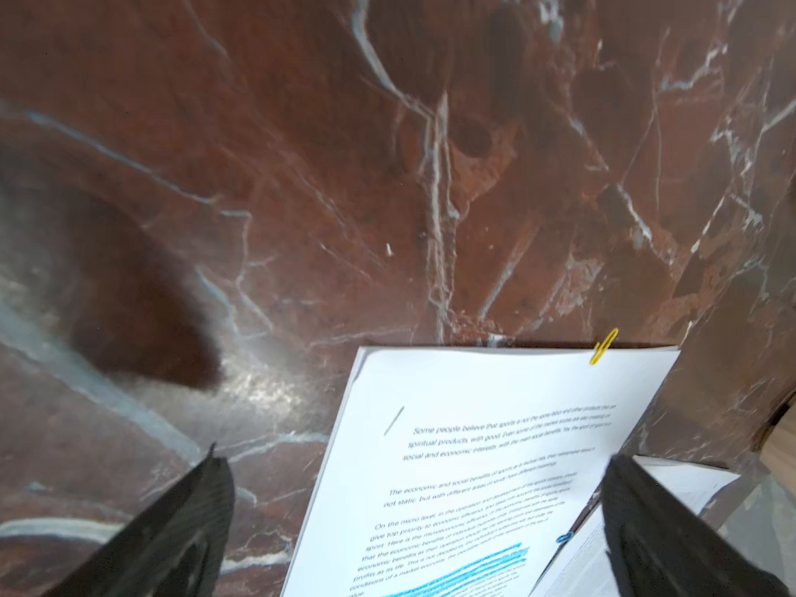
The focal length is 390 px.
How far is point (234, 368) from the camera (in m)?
0.107
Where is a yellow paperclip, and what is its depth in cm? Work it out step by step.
Location: (604, 345)
Edge pixels: (590, 363), (616, 328)
Size in pixels = sqrt((616 - 590)^2 + (363 - 328)^2) = 44 px
Real size ≈ 2.1 cm
Depth = focal length * real size / size in pixels = 390 * 2.1 / 44 = 18.6 cm
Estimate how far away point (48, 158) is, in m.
0.072
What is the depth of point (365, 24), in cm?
8.6
